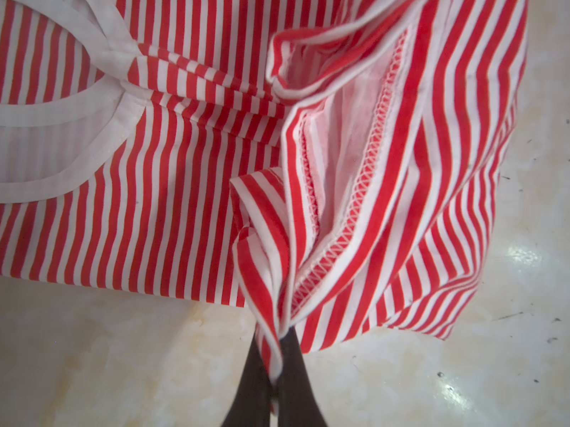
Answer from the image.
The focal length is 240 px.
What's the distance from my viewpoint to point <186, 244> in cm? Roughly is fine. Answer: 15 centimetres
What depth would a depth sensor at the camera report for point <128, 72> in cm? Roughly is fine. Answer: 13 centimetres
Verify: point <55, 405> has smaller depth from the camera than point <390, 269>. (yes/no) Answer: no
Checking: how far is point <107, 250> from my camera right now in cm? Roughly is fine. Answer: 14 centimetres
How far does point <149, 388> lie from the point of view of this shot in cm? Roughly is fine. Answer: 15 centimetres
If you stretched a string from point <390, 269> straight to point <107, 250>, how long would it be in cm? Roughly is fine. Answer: 16 centimetres
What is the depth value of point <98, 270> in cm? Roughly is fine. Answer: 14 centimetres
